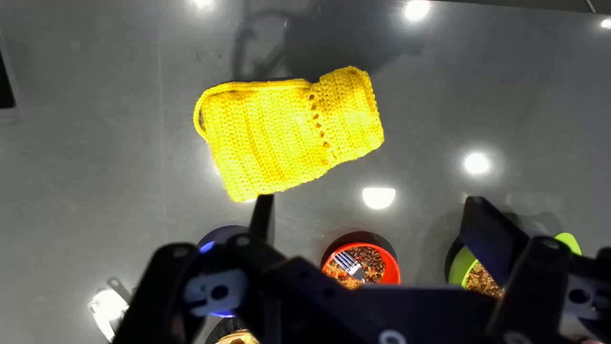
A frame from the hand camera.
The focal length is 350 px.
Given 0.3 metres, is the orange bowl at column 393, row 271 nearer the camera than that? No.
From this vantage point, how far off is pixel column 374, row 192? I'd say 0.61 metres.
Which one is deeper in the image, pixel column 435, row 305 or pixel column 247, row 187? Pixel column 247, row 187 sits farther back.
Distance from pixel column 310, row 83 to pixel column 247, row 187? Just about 0.19 metres.
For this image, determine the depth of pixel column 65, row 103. Its depth is about 0.53 metres.
